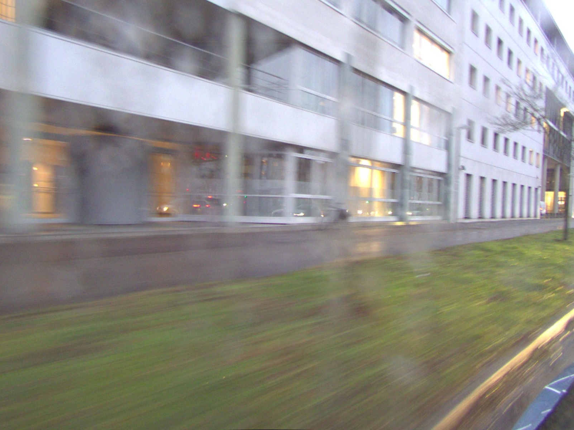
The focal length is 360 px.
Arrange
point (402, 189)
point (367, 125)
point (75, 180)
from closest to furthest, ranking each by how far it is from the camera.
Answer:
1. point (367, 125)
2. point (75, 180)
3. point (402, 189)

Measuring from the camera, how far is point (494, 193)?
28.5 metres

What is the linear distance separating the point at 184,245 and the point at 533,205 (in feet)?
128

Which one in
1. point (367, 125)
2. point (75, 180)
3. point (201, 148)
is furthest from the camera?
point (201, 148)

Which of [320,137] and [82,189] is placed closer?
[82,189]

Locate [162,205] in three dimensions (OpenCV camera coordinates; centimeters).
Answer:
(-670, -51, 1884)

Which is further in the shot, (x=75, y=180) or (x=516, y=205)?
(x=516, y=205)

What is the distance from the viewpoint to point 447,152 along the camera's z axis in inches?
857

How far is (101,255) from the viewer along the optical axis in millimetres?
5976

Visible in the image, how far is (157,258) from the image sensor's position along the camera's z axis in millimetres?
5769

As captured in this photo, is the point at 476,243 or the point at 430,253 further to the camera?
the point at 476,243

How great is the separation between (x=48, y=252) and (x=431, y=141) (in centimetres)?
1934

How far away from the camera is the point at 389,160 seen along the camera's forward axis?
57.6 feet

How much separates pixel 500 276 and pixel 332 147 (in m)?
8.62

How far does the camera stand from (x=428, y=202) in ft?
67.7

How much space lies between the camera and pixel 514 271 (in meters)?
7.12

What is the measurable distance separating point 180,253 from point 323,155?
10.1m

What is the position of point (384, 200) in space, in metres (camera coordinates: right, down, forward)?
(4.74, -0.67, 17.62)

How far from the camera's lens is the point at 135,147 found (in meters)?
10.5

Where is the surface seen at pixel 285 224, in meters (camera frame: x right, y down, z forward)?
(-0.05, 0.31, 12.40)

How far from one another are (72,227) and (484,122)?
2658 centimetres

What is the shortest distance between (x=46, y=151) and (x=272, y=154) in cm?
1029

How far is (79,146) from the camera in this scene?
10063 mm
